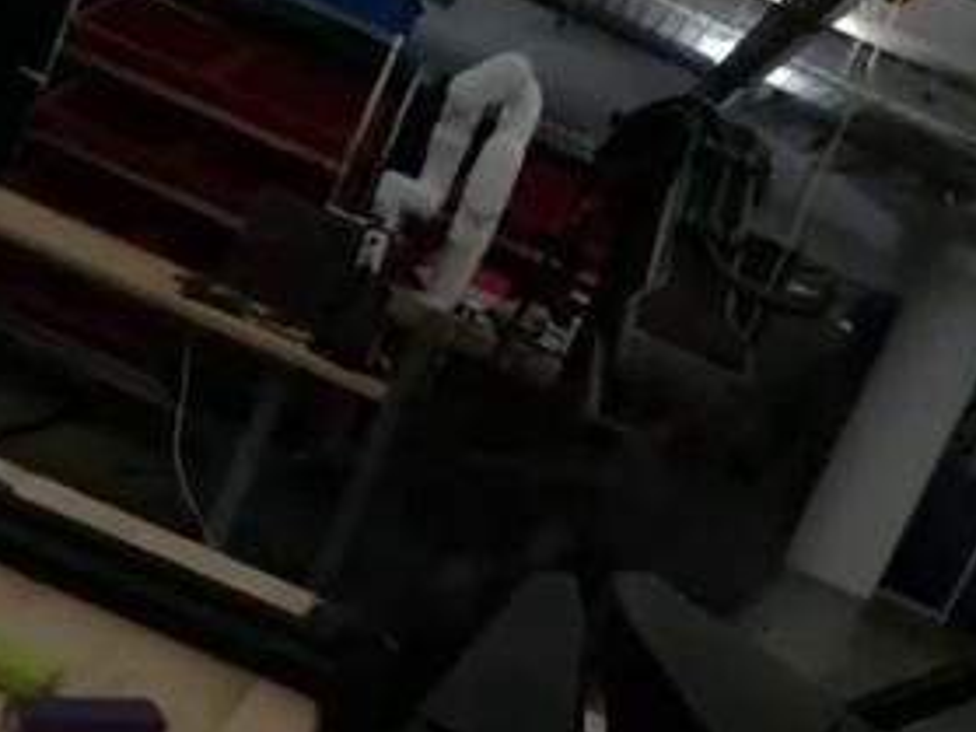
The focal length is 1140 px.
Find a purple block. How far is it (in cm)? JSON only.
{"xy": [50, 719], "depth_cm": 53.0}
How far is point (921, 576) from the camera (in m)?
4.73
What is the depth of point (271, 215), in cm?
314.1
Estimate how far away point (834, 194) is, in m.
4.74
